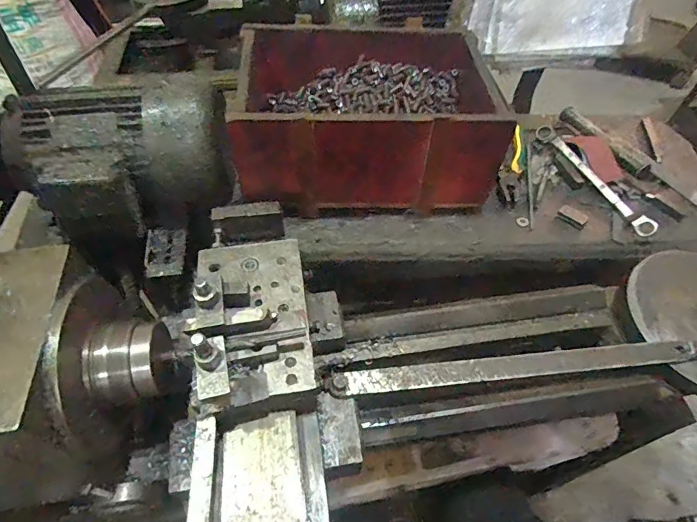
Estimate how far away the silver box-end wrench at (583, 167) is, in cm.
71.5
